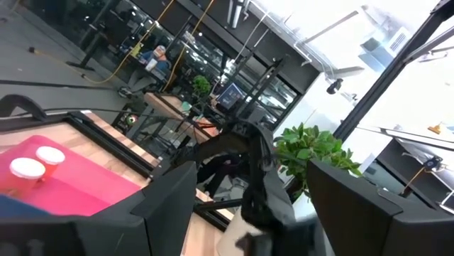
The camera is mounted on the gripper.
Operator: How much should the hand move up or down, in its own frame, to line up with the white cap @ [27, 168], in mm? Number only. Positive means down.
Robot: 126
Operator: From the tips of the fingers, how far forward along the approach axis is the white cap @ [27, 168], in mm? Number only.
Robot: 224
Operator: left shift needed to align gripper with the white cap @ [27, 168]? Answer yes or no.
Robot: yes
